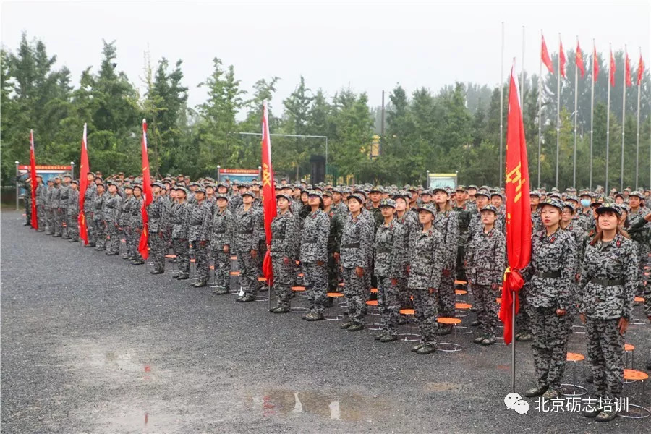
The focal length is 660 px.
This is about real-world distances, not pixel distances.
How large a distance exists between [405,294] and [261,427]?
5305mm

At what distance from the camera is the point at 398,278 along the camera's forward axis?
380 inches

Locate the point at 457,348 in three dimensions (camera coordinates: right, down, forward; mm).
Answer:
(1813, 1803, 9125)

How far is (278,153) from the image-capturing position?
41219 mm

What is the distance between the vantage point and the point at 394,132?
41781 millimetres

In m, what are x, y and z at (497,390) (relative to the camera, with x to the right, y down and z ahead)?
(1.85, 1.87, 7.17)

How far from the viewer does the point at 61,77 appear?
51.5m

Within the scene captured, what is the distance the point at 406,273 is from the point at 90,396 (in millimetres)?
4972

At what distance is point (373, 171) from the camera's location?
3741 cm

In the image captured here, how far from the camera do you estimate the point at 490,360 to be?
27.7 feet

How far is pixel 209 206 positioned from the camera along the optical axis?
1453 cm

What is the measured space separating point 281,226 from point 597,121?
3970 centimetres

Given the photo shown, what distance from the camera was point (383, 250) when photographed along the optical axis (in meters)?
9.65

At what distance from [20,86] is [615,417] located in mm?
47230

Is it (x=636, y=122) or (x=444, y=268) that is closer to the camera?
(x=444, y=268)

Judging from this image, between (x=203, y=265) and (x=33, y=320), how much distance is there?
4.11 metres

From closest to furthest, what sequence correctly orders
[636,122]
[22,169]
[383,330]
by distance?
[383,330] → [22,169] → [636,122]

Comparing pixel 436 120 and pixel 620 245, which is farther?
pixel 436 120

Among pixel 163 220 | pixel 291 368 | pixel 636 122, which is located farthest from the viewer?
pixel 636 122

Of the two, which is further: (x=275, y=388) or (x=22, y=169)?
(x=22, y=169)

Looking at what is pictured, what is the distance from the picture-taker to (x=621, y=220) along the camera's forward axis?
6.77 metres

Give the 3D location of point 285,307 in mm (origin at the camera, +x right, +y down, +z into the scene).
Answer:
(-710, 1605, 11750)

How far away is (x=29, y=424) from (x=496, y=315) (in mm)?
6140
